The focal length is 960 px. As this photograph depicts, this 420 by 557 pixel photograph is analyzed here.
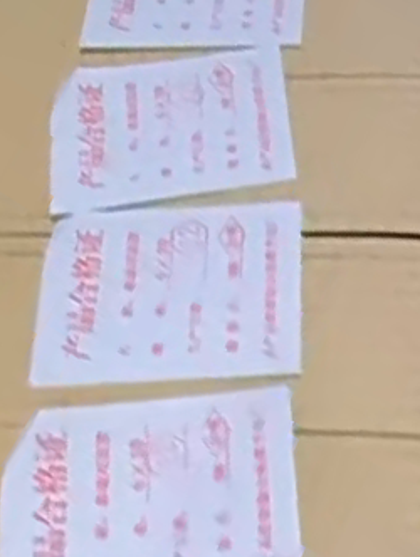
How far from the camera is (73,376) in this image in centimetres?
37.5

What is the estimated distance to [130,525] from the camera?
1.123ft

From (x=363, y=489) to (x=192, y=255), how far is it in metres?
0.117

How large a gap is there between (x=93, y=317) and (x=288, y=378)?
0.083 meters

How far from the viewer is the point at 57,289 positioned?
0.393m

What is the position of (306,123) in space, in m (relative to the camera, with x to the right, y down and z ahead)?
(0.042, -0.067, 0.411)

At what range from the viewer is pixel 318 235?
0.384 m

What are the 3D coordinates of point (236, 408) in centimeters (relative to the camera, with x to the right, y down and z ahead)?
(1.0, 4.8, 35.5)

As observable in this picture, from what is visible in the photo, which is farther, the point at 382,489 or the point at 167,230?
the point at 167,230

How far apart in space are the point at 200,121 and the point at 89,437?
0.482ft

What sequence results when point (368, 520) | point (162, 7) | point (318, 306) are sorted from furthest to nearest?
point (162, 7)
point (318, 306)
point (368, 520)

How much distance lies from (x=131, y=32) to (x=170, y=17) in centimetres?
2.0

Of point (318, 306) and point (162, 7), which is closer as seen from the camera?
point (318, 306)

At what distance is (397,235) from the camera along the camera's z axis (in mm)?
380

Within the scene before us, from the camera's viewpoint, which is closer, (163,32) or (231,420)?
(231,420)

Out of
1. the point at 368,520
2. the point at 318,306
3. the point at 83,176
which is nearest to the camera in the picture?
the point at 368,520

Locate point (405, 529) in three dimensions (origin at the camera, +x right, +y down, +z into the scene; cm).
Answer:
(6.6, 8.5, 32.4)

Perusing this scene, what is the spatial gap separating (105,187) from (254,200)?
6.5 cm

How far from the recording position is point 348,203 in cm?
39.0

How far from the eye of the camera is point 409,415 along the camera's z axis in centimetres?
34.3

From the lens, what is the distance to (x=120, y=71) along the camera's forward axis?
1.443 feet

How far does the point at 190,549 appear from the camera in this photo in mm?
335

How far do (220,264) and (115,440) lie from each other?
81mm
